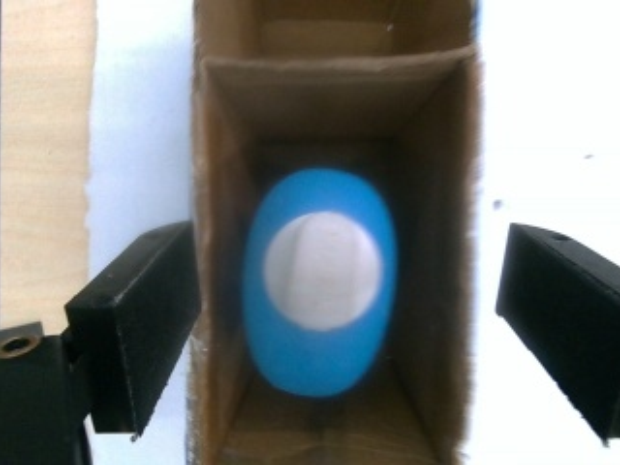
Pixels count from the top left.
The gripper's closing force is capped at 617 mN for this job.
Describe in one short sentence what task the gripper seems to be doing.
The gripper seems to be reaching to pick an object out of a cardboard box.
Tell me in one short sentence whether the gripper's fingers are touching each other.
No, the gripper's fingers are apart.
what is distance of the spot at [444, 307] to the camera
approximately 6.3 inches
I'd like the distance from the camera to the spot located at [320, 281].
approximately 4.5 inches
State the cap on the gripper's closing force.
617 mN
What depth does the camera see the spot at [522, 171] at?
approximately 12.1 inches
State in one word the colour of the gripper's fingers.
Black
